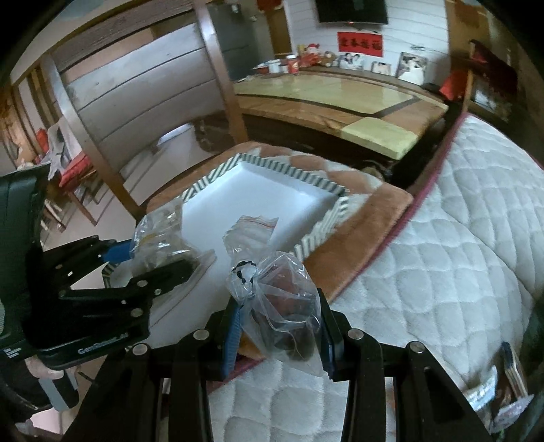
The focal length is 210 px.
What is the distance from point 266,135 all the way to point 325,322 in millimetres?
772

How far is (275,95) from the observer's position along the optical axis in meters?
0.748

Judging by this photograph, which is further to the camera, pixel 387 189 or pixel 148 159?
pixel 148 159

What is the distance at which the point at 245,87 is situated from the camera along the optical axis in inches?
38.20

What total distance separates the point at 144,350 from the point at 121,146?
0.445 metres

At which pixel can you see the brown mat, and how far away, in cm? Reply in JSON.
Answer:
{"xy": [367, 231], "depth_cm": 26.3}

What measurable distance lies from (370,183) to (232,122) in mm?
337

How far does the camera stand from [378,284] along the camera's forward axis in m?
0.242

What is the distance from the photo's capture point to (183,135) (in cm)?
189.7

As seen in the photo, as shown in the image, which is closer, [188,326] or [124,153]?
[188,326]

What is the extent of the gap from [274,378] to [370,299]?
0.485ft

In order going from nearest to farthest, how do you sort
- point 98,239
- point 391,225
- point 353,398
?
point 353,398
point 98,239
point 391,225

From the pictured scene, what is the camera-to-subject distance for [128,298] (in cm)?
10.3

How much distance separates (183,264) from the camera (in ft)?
0.499

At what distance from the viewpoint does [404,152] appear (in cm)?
39.2

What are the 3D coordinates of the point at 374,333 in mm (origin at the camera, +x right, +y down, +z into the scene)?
(116, 106, 207)

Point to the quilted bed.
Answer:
[458, 258]

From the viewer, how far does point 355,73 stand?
46.79 inches

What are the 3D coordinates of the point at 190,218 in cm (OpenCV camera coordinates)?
(-14.0, -3.9, 33.2)
